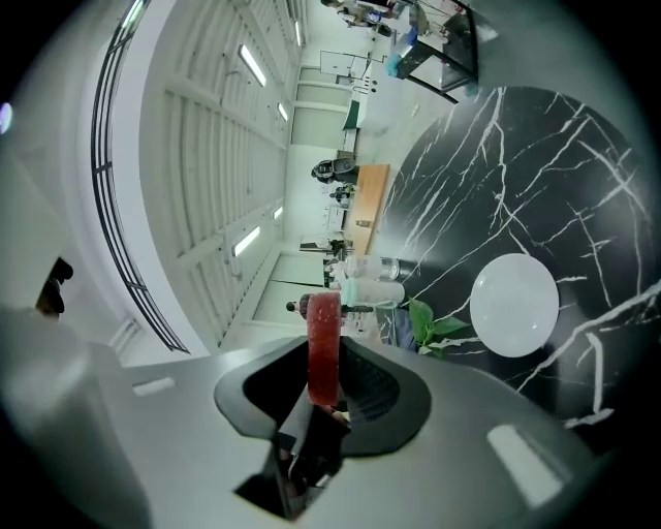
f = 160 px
range to the point at x=207, y=228: 2.0m
depth reading for the point at x=198, y=296: 2.0m
the point at x=453, y=246 depth: 0.3m
less depth (the point at x=206, y=296 vs the point at x=296, y=257): the point at x=206, y=296
range to the point at x=328, y=188: 6.1m
sensor-to-point at x=308, y=257 distance: 6.7m
spatial distance the point at x=328, y=188 to the point at x=198, y=296: 5.8m
